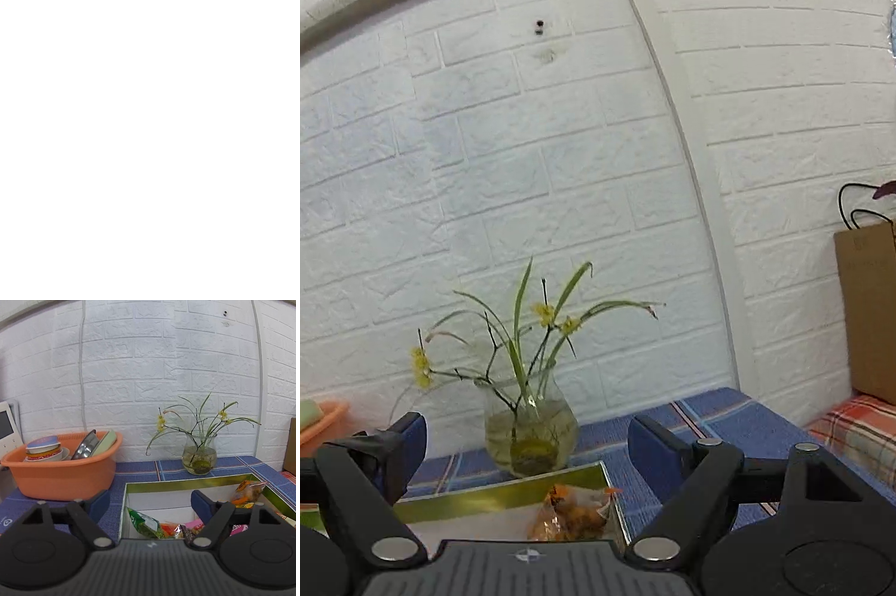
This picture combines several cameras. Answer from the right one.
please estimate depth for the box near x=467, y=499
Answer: It's about 0.317 m away.
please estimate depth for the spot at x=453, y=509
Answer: It's about 0.315 m away.
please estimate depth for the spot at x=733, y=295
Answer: It's about 0.618 m away.
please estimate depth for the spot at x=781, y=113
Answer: It's about 0.615 m away.
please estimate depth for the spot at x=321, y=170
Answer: It's about 0.543 m away.
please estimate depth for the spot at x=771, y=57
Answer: It's about 0.608 m away.
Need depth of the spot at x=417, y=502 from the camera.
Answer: Somewhere near 0.311 m.
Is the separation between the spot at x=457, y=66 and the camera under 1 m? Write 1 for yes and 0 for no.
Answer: 1
